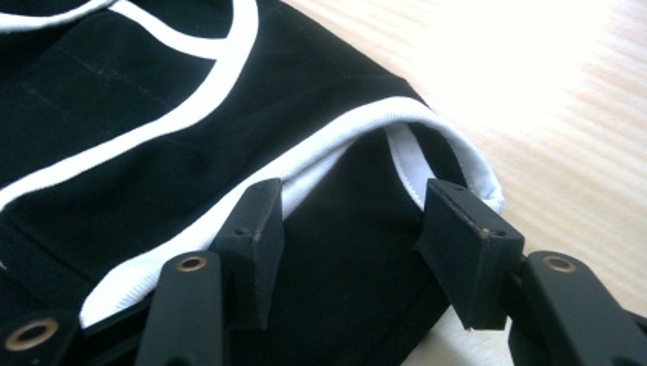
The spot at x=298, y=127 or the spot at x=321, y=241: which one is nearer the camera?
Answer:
the spot at x=321, y=241
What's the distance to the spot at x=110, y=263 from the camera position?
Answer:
108 mm
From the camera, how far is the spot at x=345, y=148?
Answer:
125 mm
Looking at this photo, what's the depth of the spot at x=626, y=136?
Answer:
133 mm
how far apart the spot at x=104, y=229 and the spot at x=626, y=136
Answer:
203 mm
